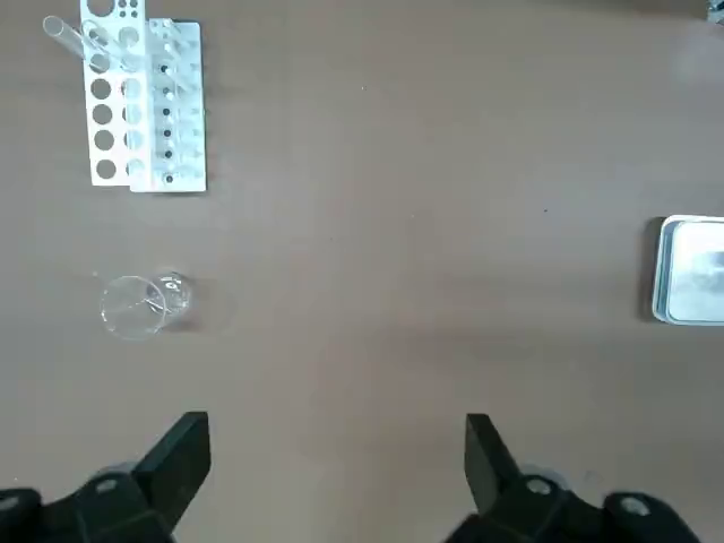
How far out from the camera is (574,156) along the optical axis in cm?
60.1

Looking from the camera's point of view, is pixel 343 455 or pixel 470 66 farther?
pixel 343 455

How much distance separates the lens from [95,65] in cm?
48.3

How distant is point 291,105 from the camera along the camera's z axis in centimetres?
58.9

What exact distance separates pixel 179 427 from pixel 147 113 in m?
0.475

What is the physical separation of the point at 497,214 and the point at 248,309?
0.371 metres

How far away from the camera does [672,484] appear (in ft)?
2.136

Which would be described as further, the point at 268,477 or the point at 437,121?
the point at 268,477

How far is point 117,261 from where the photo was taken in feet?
1.986

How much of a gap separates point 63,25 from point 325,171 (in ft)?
1.029

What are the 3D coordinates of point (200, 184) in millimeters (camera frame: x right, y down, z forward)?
(-220, -125, 590)

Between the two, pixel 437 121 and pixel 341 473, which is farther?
pixel 341 473

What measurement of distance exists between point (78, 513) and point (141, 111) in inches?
19.88

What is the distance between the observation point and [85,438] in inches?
24.80

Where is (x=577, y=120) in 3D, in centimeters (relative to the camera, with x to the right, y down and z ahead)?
(29.2, -21.6, 59.7)

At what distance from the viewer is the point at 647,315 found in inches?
24.61

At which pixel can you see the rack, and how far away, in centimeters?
[169, 108], 57.8 centimeters

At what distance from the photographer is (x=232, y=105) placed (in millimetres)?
587
